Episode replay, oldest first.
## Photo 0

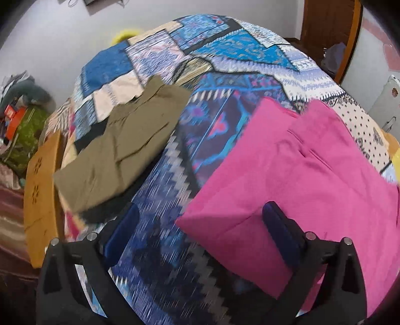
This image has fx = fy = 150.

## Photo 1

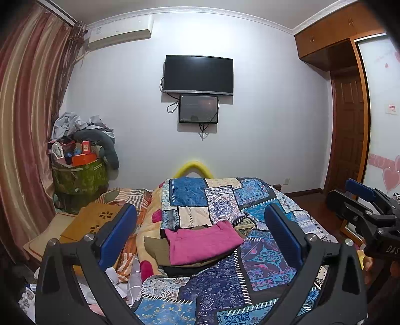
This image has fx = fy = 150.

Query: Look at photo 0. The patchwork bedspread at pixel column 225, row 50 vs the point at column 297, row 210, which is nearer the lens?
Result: I'd say the point at column 297, row 210.
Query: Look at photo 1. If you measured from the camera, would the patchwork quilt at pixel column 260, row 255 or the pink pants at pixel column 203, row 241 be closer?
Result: Should be the patchwork quilt.
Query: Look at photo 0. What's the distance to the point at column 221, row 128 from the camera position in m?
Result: It's about 0.199 m away.
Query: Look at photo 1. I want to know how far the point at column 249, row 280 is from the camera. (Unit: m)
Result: The camera is 0.286 m from the point at column 249, row 280.
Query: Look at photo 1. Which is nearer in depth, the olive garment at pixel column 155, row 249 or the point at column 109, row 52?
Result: The olive garment at pixel column 155, row 249 is nearer.
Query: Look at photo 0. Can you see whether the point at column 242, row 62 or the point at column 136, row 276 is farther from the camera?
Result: My answer is the point at column 242, row 62.
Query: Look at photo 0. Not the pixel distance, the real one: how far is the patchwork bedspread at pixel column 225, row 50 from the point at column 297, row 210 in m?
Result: roughly 0.324 m
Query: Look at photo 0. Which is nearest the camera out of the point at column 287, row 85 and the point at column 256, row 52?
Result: The point at column 287, row 85 is in front.
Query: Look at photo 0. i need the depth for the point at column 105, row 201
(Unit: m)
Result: Around 0.232 m.
